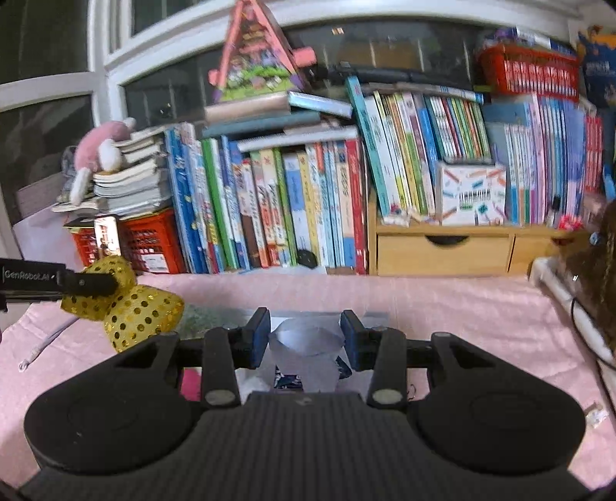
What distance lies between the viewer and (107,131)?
1.630 ft

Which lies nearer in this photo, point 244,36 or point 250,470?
point 250,470

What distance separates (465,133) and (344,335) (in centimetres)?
45.6

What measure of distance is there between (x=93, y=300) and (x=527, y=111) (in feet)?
2.019

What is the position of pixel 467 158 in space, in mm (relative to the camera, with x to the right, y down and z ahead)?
(275, -147, 414)

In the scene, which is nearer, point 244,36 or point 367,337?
point 367,337

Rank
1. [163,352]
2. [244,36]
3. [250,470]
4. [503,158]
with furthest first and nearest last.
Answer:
[244,36], [503,158], [163,352], [250,470]

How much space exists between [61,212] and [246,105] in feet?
1.891

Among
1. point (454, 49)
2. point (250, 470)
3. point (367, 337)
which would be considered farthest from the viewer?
point (454, 49)

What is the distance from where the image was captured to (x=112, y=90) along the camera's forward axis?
0.651 metres

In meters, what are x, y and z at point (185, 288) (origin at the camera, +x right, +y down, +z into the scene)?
(-0.224, 0.079, 0.502)

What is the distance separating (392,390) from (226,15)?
765mm

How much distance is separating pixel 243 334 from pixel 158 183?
47.1 centimetres

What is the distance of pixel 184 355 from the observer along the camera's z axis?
83 millimetres

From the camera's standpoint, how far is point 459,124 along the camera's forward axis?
16.16 inches

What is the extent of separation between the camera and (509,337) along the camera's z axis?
0.959 ft

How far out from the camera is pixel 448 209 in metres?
0.418

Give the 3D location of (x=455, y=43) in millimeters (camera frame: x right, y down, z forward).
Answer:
(369, -498, 503)

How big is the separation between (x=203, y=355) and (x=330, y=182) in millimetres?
435

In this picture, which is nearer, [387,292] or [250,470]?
[250,470]

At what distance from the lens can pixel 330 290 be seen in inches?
18.12

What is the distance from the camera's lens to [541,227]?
379mm

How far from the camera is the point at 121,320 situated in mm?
188
